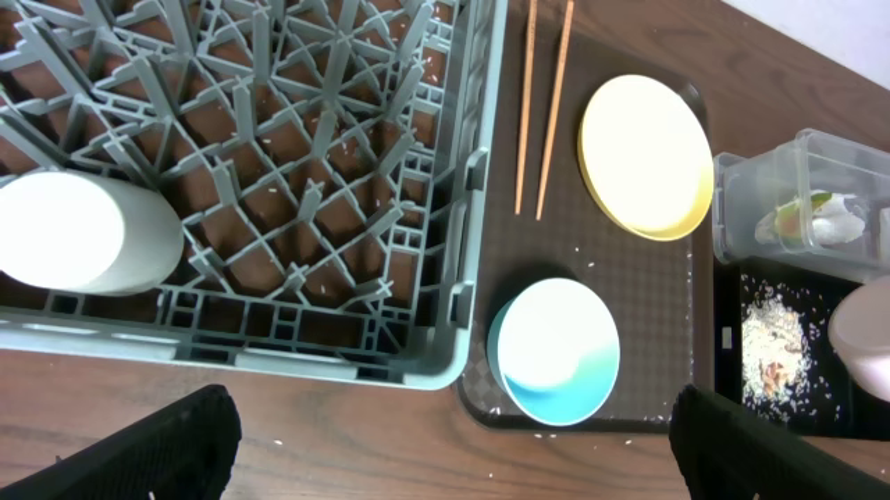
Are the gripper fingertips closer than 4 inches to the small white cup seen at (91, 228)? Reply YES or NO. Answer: NO
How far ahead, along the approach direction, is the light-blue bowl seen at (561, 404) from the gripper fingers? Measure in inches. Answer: 8.7 inches
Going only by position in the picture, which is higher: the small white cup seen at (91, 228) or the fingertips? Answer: the small white cup seen at (91, 228)
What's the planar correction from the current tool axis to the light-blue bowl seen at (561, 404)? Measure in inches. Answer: 3.8 inches right and 8.6 inches down
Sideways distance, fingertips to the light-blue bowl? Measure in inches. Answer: 3.8 inches right
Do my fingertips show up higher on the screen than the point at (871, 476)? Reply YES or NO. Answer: YES
